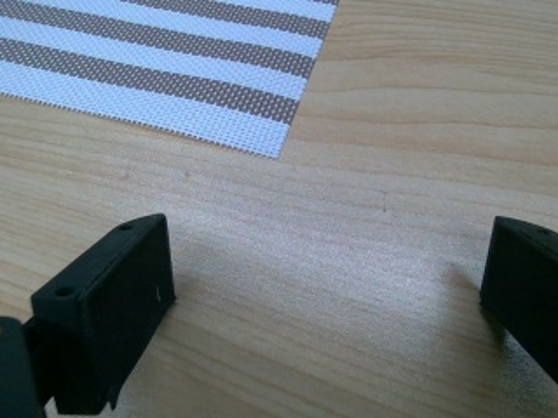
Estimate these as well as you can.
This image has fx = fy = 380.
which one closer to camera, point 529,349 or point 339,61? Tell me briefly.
Between point 529,349 and point 339,61, the one that comes first in depth is point 529,349.

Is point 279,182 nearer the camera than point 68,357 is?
nope

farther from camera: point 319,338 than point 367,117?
nope

